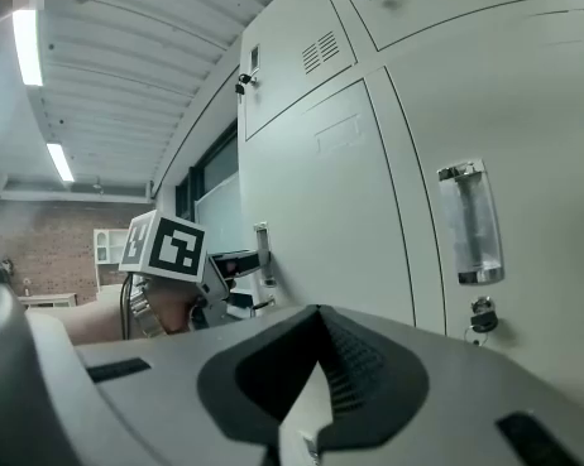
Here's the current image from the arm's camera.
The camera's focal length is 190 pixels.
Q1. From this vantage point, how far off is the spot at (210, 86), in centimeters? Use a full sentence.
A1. Along the camera's viewing axis, the spot at (210, 86) is 154.3 cm out.

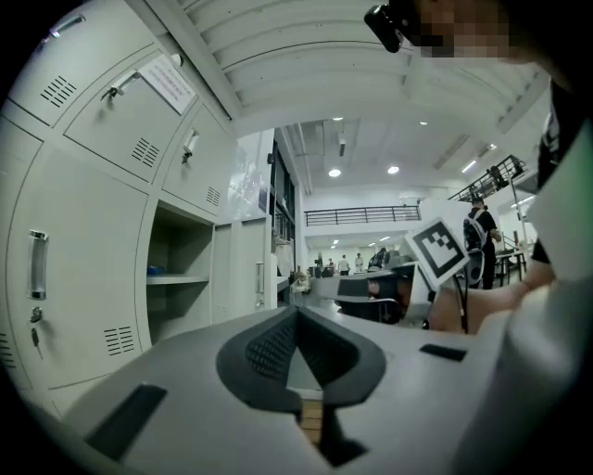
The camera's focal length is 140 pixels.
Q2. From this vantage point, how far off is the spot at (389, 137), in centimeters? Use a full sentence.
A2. Along the camera's viewing axis, the spot at (389, 137) is 361.8 cm out.

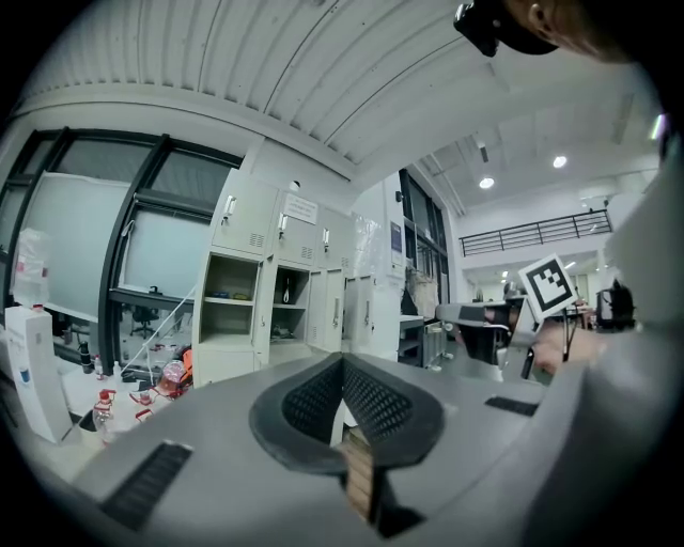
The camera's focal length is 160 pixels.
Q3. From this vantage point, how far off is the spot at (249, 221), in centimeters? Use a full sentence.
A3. Along the camera's viewing axis, the spot at (249, 221) is 75.4 cm out.

